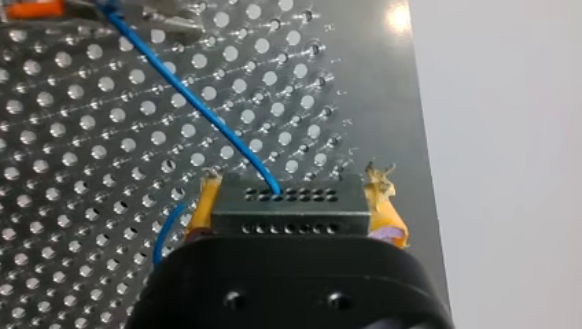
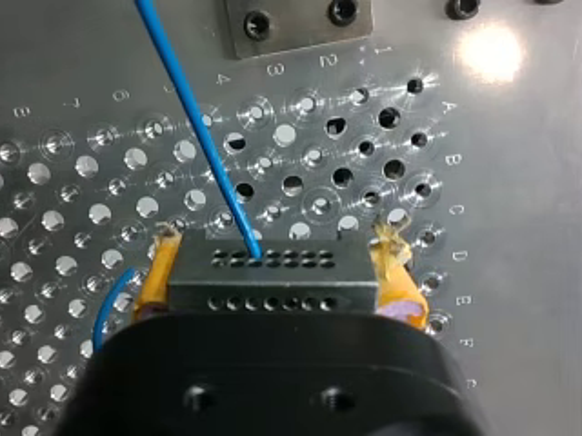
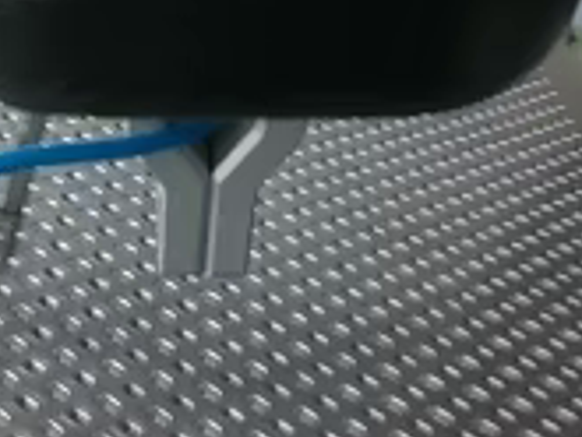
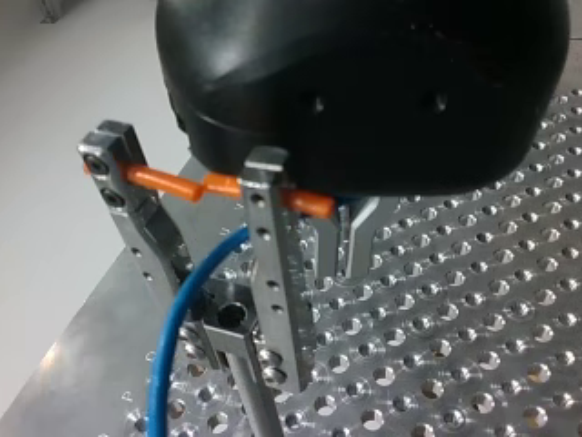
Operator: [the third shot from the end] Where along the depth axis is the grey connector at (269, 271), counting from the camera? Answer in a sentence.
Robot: The grey connector at (269, 271) appears at a camera distance of 10.8 cm.
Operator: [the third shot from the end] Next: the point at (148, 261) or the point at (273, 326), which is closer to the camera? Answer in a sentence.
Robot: When the point at (148, 261) and the point at (273, 326) are compared by distance to the camera, the closer is the point at (273, 326).
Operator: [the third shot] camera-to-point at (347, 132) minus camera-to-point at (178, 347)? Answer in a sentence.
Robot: The range offset of the point at (347, 132) beyond the point at (178, 347) is 20.7 cm.
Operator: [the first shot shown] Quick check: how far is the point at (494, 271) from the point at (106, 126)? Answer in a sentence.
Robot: distance from the point at (494, 271) to the point at (106, 126) is roughly 33.2 cm
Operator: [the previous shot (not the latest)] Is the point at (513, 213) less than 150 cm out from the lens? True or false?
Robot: True.
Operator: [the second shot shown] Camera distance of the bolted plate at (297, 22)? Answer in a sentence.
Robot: The bolted plate at (297, 22) has a depth from the camera of 20.5 cm.
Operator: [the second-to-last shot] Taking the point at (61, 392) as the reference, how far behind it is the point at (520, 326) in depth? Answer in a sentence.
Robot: The point at (520, 326) sits deeper in the scene than the point at (61, 392), by 13.5 cm.
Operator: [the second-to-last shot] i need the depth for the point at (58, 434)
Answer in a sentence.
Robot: The range from the camera to the point at (58, 434) is 38.8 cm.
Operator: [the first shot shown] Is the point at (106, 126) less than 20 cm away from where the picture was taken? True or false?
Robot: False.
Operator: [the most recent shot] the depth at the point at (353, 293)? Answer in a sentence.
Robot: The distance between the camera and the point at (353, 293) comes out to 27.4 cm.
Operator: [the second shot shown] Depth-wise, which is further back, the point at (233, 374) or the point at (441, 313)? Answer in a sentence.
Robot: Of the point at (233, 374) and the point at (441, 313), the more distant from the viewpoint is the point at (441, 313).
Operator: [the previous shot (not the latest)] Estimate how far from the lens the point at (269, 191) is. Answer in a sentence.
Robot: The point at (269, 191) appears at a camera distance of 57.3 cm.
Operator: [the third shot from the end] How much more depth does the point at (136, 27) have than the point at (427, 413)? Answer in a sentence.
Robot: The distance from the camera to the point at (136, 27) exceeds that to the point at (427, 413) by 13.8 cm.
